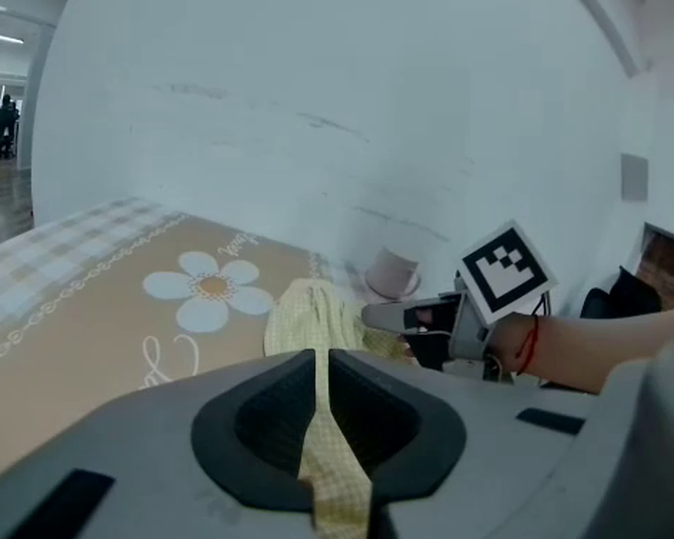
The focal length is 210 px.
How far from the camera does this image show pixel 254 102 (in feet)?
1.134

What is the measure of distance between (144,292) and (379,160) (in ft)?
1.579

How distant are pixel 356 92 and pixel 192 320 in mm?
497

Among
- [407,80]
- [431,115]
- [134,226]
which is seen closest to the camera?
[134,226]

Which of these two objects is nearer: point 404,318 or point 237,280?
point 404,318

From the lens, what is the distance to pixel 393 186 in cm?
46.2

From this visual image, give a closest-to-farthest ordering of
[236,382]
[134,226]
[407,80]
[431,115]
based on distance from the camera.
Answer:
1. [236,382]
2. [134,226]
3. [407,80]
4. [431,115]

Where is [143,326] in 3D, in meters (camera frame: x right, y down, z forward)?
(-0.199, 0.065, 0.173)

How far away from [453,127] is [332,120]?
11.27 inches

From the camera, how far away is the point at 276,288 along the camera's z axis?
33.1 cm

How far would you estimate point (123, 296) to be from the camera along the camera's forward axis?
0.605 feet

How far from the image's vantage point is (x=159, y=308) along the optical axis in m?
0.201

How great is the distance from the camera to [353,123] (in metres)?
0.391

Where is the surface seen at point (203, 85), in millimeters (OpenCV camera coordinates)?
(-278, -389, 308)

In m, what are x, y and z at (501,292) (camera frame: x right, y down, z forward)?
(0.131, 0.020, 0.151)

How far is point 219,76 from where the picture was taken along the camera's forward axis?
30.6cm

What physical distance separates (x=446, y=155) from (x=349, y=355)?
0.519 m

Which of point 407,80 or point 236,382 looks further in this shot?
point 407,80

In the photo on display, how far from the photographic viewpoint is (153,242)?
0.290 meters

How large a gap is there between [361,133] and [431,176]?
0.631 feet

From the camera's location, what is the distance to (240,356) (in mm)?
204

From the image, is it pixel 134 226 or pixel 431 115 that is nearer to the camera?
pixel 134 226
